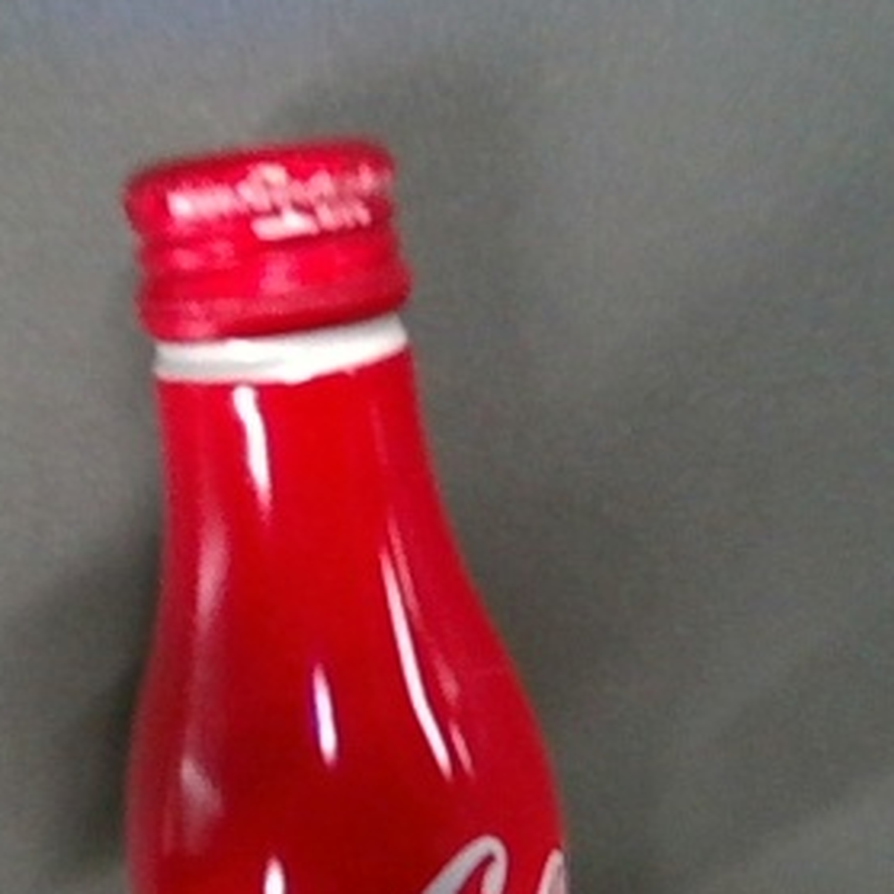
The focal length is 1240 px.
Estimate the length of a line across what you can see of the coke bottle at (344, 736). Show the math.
True span ≈ 4.6 cm
Edge pixels: (131, 750), (534, 724)
Apparent span = √((534 - 131)² + (750 - 724)²) = 404 px
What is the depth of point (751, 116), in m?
0.147
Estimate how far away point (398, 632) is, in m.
0.129
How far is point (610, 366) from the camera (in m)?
0.155
